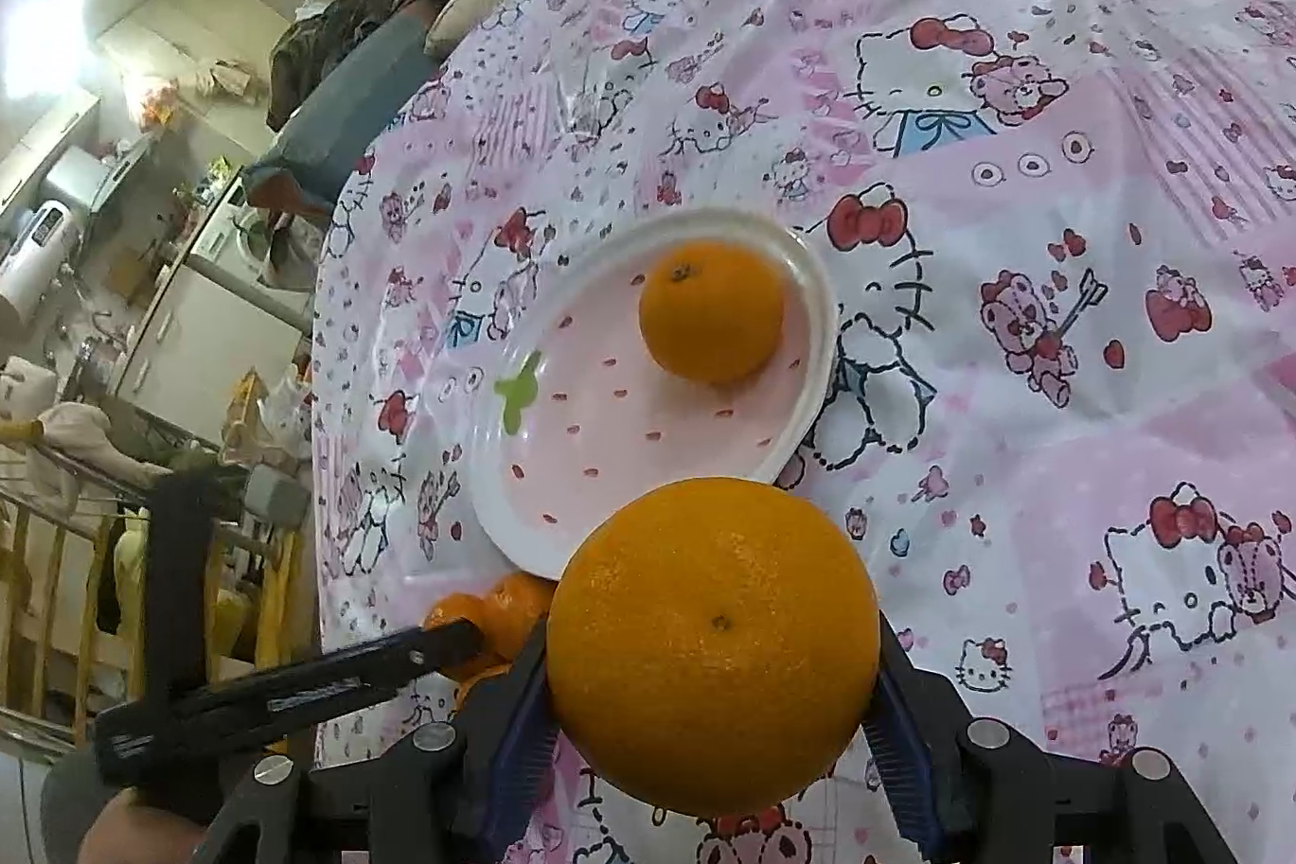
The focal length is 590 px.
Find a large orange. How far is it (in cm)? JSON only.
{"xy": [715, 624], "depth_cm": 8.8}
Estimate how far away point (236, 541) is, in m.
1.133
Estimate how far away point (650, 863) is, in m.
0.182
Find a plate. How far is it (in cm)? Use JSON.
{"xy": [583, 428], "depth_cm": 29.7}
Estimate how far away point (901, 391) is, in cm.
20.3
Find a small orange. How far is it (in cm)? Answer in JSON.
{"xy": [715, 299], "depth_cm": 22.3}
